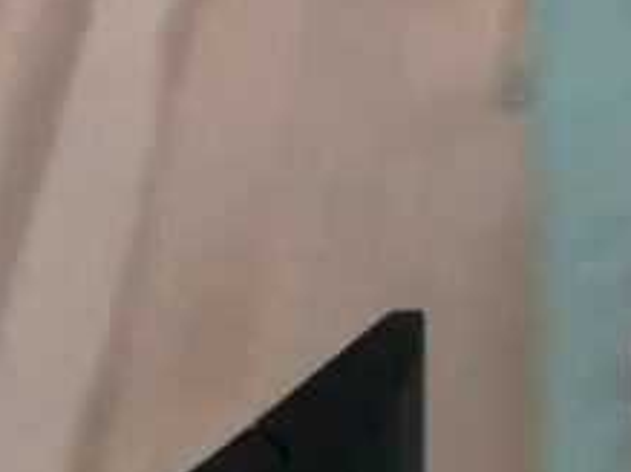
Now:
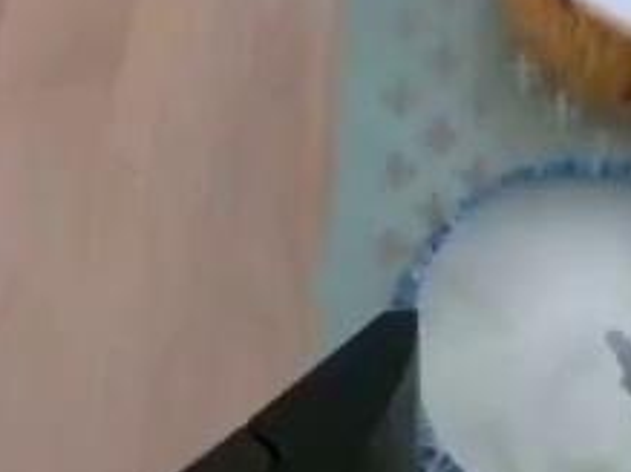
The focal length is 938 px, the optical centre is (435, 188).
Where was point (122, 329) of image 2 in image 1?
out of view
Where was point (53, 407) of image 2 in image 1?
out of view
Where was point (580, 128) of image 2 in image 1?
out of view
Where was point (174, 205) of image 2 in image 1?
out of view
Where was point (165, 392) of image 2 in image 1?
out of view
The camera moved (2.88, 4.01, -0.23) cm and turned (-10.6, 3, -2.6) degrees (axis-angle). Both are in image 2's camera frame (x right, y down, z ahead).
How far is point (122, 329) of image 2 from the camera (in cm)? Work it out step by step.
Match in image 1: out of view, so can't triangulate
Estimated depth ≈ 30.3 cm
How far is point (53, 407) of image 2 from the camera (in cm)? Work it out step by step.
Match in image 1: out of view, so can't triangulate
Estimated depth ≈ 29.3 cm
